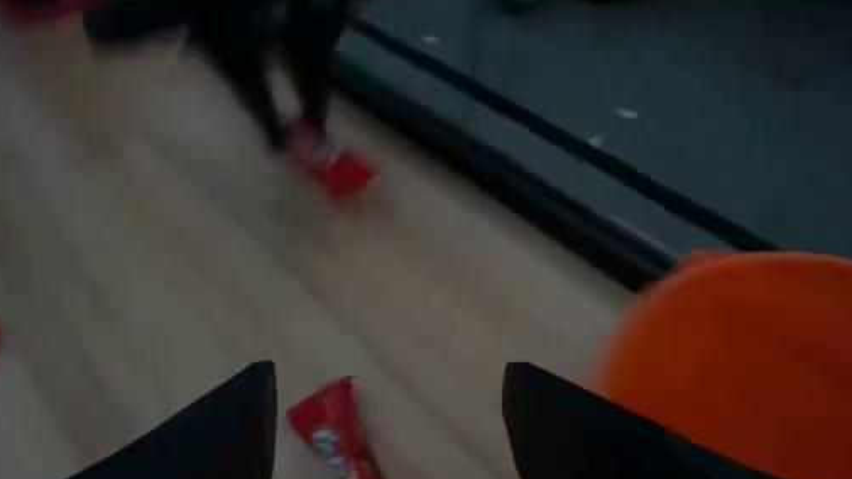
**Question:** Tell me the horizontal and vertical moves to align the end effector with the red candy near [323, 417]. Reply in plain English.
**Answer:** Move 0.021m to the left and 0.088m down.

**Question:** find the forward offset of the red candy near [323, 417] from the fingertips along the approach axis
Reply in plain English.
**Answer:** 0.123m or so.

